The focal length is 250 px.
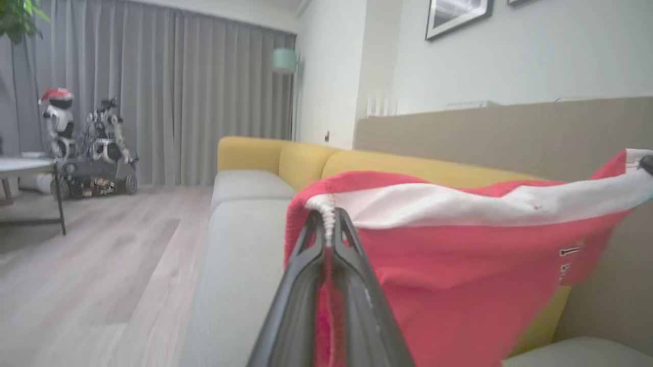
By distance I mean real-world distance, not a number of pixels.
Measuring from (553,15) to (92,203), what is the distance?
3309mm

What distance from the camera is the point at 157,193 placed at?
2663 mm

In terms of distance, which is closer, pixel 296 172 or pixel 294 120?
pixel 296 172

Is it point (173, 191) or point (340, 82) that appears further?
point (173, 191)

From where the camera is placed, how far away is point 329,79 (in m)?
2.21

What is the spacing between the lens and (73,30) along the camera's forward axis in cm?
247.5

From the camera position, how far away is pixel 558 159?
0.66 meters

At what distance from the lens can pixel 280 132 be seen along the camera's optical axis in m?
3.52

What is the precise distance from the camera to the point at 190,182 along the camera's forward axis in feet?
10.58

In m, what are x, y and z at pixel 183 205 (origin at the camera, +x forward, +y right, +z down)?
(2.343, -1.353, 0.106)

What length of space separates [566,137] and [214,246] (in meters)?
1.08

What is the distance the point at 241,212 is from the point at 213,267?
1.513 feet

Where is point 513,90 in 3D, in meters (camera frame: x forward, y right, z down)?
(1.034, 0.797, -0.444)

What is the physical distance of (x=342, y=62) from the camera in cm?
198.6

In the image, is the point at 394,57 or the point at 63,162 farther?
the point at 63,162

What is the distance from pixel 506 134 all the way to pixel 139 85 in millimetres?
3569

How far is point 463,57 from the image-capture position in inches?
49.42
